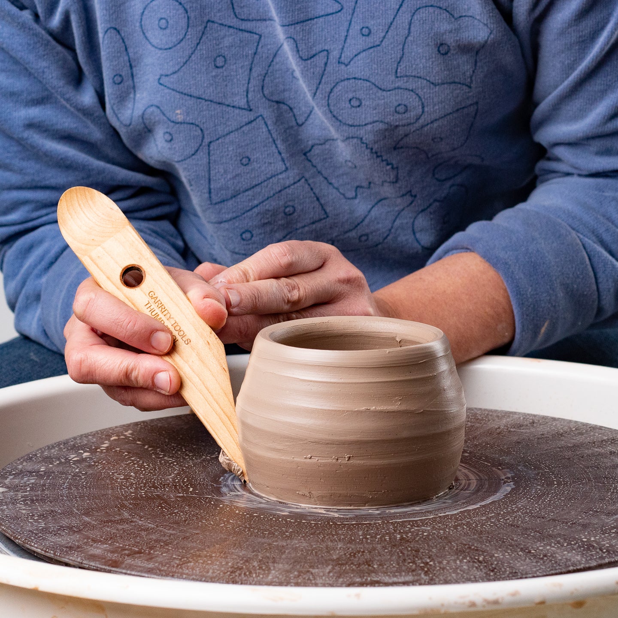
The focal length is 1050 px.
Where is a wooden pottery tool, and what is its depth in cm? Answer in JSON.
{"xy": [162, 295], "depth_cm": 59.6}
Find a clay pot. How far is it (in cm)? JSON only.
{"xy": [351, 413], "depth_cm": 50.7}
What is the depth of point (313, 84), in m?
0.842
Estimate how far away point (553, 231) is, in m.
0.775
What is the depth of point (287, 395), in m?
0.520
